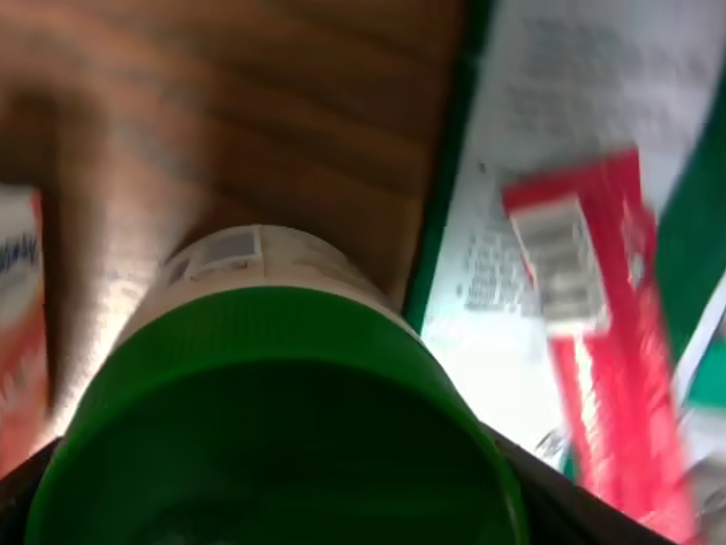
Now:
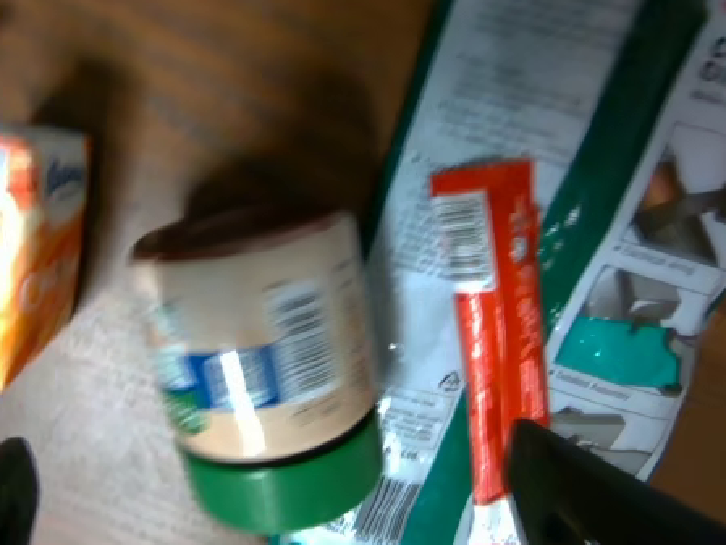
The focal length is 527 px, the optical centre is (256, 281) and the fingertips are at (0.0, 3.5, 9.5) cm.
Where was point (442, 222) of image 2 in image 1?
[525, 247]
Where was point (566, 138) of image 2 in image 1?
[681, 114]
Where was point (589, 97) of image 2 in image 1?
[707, 59]
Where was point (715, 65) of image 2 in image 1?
out of view
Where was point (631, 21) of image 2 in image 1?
out of view
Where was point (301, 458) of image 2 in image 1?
out of view
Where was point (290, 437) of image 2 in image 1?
out of view
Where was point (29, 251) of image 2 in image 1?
out of view
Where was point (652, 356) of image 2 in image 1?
out of view
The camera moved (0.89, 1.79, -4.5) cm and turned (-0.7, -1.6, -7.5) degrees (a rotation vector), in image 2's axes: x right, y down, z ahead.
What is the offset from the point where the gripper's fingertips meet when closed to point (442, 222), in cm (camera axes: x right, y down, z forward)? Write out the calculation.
In image 1: (525, 247)
Lens distortion: small
Without the rotation = (525, 247) rotated by (0.7, 1.6, 7.5) degrees = (547, 277)
Disparity in x = 547 - 442 = 105 px
Pixels from centre = 547 - 256 = 291 px
Depth = (focal length * move right - pixels from centre * move ahead) / disparity = (527 * 0.89 - 291 * (-4.5)) / 105 = (469.03 - (-1309.5)) / 105 = 1778.53 / 105 = 16.9 cm
Right of the camera = (x - centre x) * depth / focal length = (442 - 256) * 16.9 / 527 = 6.0 cm
Down from the camera = (y - centre y) * depth / focal length = (222 - 281) * 16.9 / 527 = -1.9 cm
From the fingertips = (right, down, depth) - fingertips = (6.0, -1.9, 16.9) - (0.0, 3.5, 9.5) = (6.0, -5.4, 7.4) cm
Is that point where the fingertips would close? no
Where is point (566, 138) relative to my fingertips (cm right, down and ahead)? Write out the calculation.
In image 1: (681, 114)
Lens distortion: small
Without the rotation = (681, 114) rotated by (0.7, 1.6, 7.5) degrees = (727, 162)
Disparity in x = 727 - 566 = 161 px
Pixels from centre = 727 - 256 = 471 px
Depth = (focal length * move right - pixels from centre * move ahead) / disparity = (527 * 0.89 - 471 * (-4.5)) / 161 = (469.03 - (-2119.5)) / 161 = 2588.53 / 161 = 16.1 cm
Right of the camera = (x - centre x) * depth / focal length = (566 - 256) * 16.1 / 527 = 9.5 cm
Down from the camera = (y - centre y) * depth / focal length = (138 - 281) * 16.1 / 527 = -4.4 cm
From the fingertips = (right, down, depth) - fingertips = (9.5, -4.4, 16.1) - (0.0, 3.5, 9.5) = (9.5, -7.9, 6.6) cm
Is that point where the fingertips would close? no
